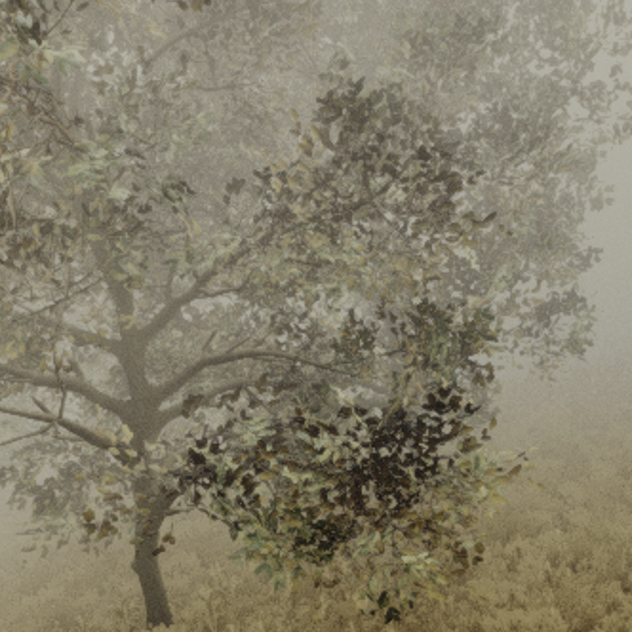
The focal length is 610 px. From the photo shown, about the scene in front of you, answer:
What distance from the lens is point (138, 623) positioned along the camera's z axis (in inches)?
321

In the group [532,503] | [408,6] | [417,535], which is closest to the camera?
[417,535]

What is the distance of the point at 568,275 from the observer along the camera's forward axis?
14.5m

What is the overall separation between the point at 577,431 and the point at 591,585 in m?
12.6

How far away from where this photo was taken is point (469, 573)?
8423 millimetres

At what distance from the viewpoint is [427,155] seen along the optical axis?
614 centimetres

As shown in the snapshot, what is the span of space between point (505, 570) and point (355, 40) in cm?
1150

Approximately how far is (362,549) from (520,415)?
20121 mm

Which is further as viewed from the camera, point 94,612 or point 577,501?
point 577,501

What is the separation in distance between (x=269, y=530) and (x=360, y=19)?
11.6 meters

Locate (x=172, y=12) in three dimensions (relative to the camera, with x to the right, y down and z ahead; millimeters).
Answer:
(-2220, -4569, 10264)

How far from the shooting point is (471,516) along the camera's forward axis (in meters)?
6.39

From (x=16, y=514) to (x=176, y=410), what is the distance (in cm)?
1339

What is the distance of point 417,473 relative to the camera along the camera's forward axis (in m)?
6.17

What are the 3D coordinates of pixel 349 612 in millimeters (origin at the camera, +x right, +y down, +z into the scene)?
(396, 3540, 6783)

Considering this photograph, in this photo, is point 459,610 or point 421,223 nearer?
point 421,223

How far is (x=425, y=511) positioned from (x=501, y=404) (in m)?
26.5

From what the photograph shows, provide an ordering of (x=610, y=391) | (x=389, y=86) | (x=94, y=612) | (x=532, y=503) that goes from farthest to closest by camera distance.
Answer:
1. (x=610, y=391)
2. (x=532, y=503)
3. (x=94, y=612)
4. (x=389, y=86)

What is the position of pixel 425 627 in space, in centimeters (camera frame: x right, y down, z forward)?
(121, 346, 627)

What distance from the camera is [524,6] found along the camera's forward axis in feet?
41.9

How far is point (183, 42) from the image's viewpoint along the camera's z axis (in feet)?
35.6

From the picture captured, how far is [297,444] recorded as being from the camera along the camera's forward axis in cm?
911

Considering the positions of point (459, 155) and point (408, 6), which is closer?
point (459, 155)
